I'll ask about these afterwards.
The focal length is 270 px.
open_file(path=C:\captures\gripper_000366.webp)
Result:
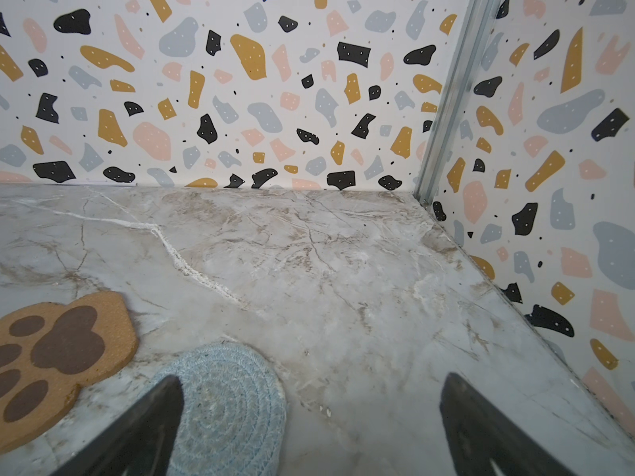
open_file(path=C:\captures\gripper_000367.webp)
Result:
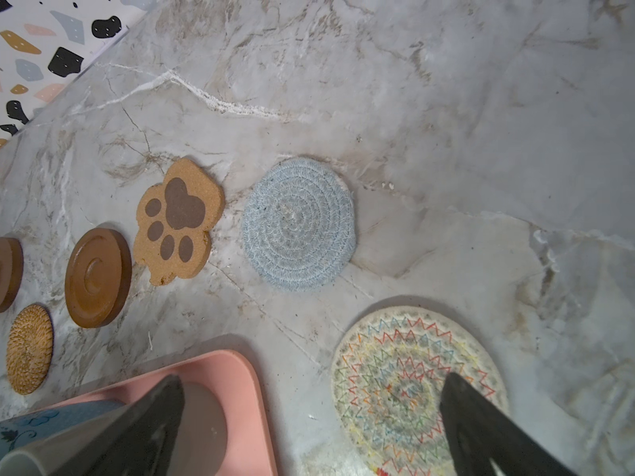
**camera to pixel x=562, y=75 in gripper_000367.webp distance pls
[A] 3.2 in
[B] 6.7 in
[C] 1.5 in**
[B]

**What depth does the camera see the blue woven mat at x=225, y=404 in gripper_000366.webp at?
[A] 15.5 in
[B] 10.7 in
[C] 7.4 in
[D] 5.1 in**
[C]

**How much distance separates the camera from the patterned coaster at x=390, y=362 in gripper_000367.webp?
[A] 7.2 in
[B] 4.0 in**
[A]

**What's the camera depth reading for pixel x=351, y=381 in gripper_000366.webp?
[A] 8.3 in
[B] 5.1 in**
[A]

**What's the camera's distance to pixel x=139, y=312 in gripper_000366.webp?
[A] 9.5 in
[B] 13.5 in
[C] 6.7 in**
[A]

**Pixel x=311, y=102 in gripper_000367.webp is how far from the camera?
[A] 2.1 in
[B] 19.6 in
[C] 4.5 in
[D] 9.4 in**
[D]

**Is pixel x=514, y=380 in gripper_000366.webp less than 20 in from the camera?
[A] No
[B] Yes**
[B]

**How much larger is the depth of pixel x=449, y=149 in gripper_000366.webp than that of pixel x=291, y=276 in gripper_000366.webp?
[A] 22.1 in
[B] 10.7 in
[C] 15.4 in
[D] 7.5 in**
[D]

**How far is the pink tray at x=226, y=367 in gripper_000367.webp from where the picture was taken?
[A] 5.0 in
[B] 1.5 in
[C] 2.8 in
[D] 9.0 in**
[D]

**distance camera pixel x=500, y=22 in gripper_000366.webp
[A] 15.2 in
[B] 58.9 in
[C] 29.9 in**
[A]

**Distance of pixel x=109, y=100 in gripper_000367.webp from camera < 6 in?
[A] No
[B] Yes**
[A]

